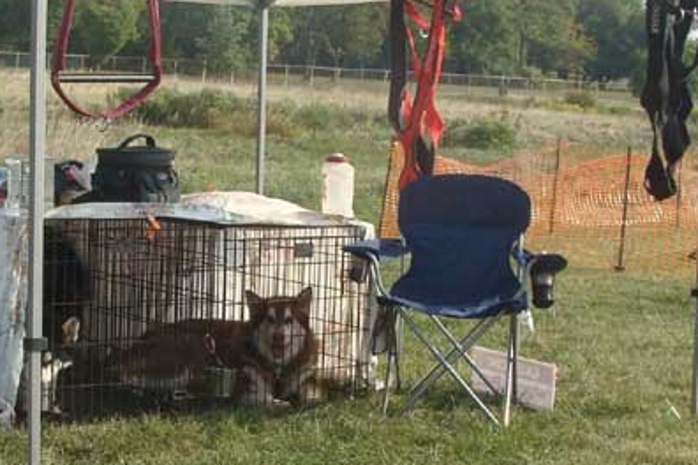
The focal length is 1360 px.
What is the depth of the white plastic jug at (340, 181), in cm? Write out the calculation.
Edges: (339, 152), (337, 216)
Real size ≈ 36.8 cm
Apparent size = √((339 - 337)² + (216 - 152)²) = 64 px
Depth = focal length · real size / apparent size = 1360 · 36.8 / 64 = 782.0 cm
